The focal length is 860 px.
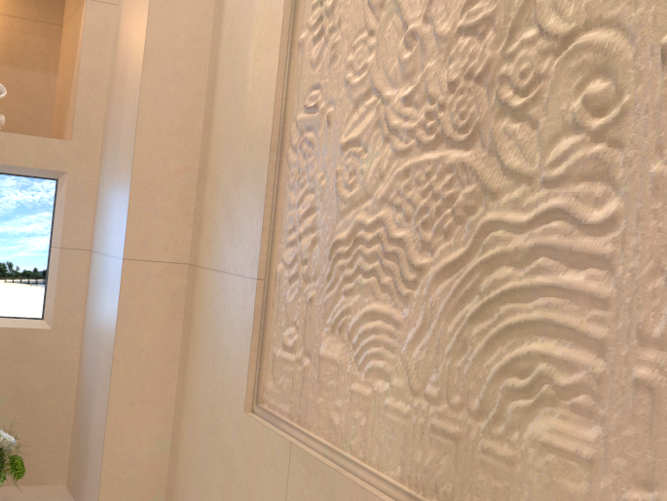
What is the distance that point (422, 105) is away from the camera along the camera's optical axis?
1.16m

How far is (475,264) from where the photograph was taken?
1018mm

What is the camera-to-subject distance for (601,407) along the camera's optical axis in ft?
2.72

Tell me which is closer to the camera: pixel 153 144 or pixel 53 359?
pixel 153 144

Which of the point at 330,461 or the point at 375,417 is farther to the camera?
the point at 330,461

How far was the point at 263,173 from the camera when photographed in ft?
5.19

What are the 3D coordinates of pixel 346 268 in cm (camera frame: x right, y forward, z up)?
(2, 131, -3)

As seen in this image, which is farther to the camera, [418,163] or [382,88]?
[382,88]

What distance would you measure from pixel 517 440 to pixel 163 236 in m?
1.16

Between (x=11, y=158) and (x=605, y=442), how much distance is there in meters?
1.72

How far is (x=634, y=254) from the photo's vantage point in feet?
2.64

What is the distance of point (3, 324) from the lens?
2.13m

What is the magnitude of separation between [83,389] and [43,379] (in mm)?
123

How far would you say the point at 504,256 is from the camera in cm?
98

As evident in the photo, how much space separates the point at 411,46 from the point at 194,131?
849mm

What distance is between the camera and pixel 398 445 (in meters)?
1.14

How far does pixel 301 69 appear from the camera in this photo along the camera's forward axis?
1.53 meters

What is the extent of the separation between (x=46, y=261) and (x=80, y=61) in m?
0.52

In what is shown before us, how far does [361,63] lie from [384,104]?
108mm

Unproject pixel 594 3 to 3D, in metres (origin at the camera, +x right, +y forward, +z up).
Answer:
(0.27, 0.88, 0.25)

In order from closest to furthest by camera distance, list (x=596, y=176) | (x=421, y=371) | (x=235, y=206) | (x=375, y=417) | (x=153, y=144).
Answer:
(x=596, y=176), (x=421, y=371), (x=375, y=417), (x=235, y=206), (x=153, y=144)

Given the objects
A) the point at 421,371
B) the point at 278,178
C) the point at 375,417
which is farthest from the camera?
the point at 278,178

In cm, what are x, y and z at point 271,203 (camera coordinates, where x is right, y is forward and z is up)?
(-11, 157, 9)
